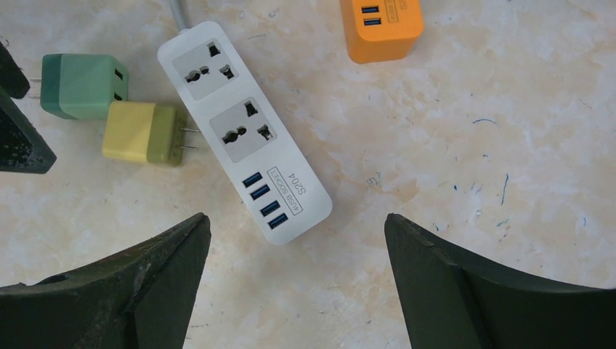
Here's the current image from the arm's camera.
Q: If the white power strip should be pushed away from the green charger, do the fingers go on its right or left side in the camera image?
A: left
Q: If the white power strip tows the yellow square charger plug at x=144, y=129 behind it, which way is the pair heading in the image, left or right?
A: right
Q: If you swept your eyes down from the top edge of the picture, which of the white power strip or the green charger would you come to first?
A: the green charger
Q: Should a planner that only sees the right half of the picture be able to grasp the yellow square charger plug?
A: no
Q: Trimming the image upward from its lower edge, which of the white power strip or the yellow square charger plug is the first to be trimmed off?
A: the white power strip
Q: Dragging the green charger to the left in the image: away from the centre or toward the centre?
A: away from the centre
